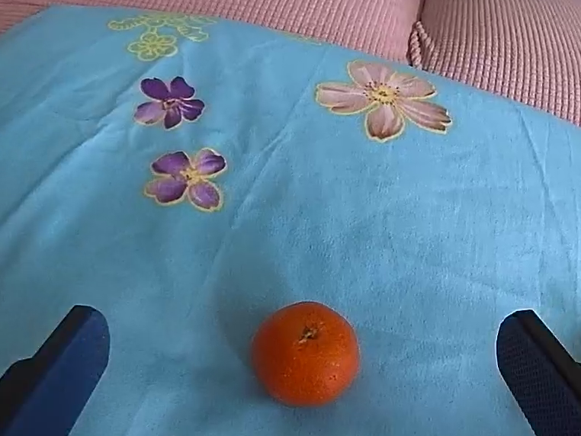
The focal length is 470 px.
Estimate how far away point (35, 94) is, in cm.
25.5
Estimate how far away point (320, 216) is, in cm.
22.3
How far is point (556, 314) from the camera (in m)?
0.196
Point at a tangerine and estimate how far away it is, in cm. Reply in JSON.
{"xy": [305, 353], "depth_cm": 14.9}
